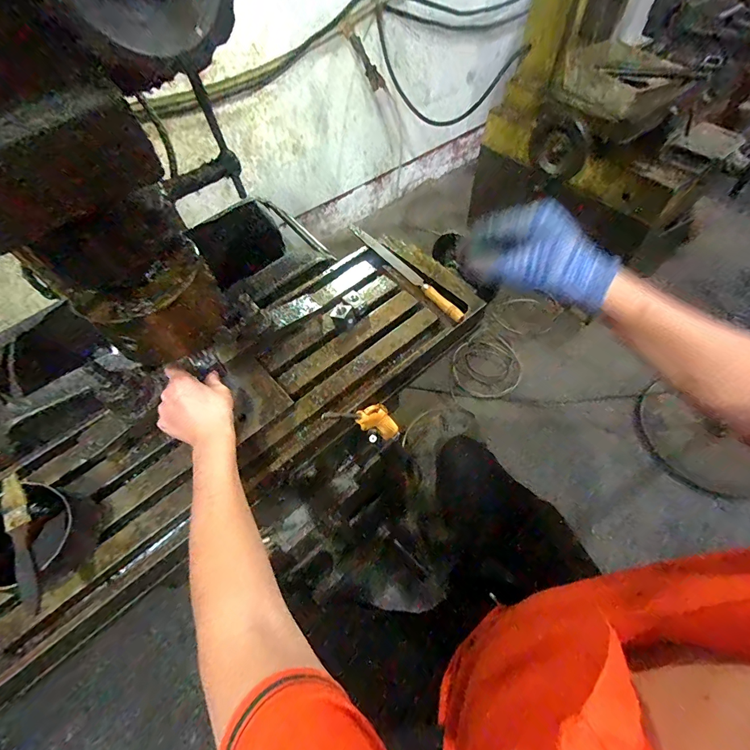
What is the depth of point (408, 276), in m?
0.640
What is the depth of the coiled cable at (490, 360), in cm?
152.7
